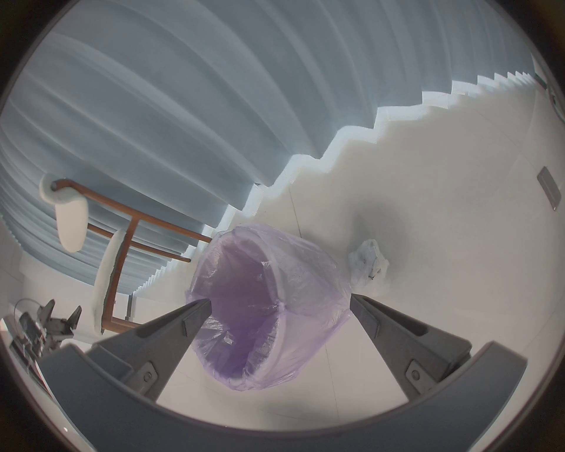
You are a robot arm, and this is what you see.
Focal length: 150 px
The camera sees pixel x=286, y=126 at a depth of 41 centimeters.
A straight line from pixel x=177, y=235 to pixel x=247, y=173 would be 50 centimeters long.
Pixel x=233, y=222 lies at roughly 68 centimeters from the camera.
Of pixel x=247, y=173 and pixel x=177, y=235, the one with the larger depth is pixel x=177, y=235.
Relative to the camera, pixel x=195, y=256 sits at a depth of 80 centimeters.
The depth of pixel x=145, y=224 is 60 centimeters.
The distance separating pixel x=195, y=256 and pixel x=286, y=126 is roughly 80 centimeters.
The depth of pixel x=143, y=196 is 54 centimeters.
